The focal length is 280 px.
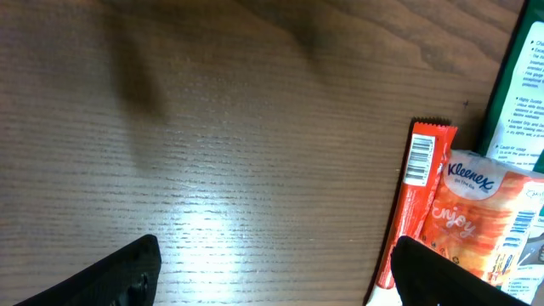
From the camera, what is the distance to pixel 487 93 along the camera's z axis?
0.612ft

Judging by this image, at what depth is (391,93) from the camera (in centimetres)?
16.6

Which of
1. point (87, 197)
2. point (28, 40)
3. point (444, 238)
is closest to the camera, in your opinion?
point (28, 40)

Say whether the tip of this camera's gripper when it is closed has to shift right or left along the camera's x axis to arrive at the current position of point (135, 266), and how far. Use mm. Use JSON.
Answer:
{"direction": "left", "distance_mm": 42}

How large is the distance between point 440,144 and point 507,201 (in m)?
0.047

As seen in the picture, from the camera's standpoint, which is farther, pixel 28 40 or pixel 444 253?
pixel 444 253

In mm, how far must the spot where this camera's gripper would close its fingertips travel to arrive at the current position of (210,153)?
71

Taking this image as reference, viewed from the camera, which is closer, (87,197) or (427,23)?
(87,197)

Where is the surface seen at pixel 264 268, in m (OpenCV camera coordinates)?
(-0.007, 0.075, 0.181)

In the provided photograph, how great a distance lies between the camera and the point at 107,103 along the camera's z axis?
0.127 meters

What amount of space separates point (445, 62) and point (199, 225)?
0.590ft

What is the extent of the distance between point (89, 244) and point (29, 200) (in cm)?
3.5

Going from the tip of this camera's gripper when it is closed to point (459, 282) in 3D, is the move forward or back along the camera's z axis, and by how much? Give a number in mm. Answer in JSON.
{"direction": "back", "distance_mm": 32}

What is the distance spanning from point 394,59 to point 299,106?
6.4cm

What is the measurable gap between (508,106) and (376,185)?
103 mm

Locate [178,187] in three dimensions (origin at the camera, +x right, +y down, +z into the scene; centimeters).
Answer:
(-5.2, 1.8, 14.9)

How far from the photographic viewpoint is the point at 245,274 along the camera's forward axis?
0.583 ft

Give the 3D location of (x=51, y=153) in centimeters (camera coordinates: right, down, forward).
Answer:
(-10.4, 0.0, 12.7)

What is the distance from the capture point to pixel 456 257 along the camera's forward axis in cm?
17.4

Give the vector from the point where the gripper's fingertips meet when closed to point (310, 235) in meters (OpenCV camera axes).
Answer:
(0.025, 0.021, 0.087)

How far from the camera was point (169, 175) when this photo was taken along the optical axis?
14.5cm

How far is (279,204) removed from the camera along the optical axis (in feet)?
0.554

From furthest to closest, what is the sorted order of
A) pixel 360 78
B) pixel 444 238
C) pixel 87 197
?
pixel 444 238 > pixel 360 78 > pixel 87 197

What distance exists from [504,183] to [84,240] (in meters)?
0.229

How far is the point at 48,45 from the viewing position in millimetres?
115

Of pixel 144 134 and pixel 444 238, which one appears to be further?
pixel 444 238

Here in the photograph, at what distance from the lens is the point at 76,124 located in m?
0.126
